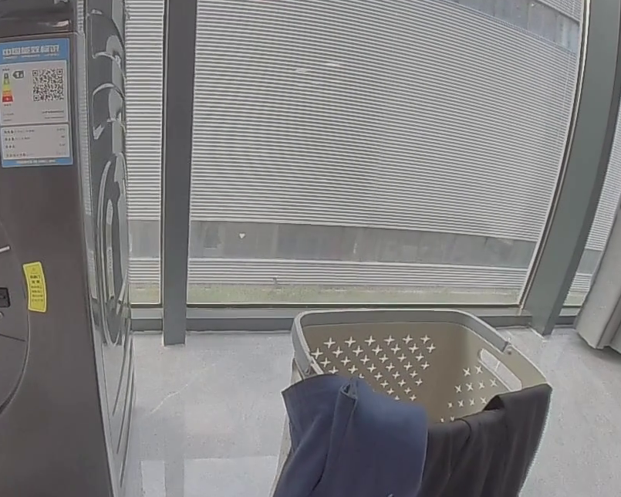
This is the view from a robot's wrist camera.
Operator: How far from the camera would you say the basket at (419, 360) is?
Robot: 0.79 m
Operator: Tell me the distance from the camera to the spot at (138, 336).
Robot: 1.12 m
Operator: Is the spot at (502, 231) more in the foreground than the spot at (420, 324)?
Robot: no
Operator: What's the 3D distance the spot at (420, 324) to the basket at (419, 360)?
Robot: 0.08 m
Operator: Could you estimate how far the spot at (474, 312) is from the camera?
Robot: 1.63 m
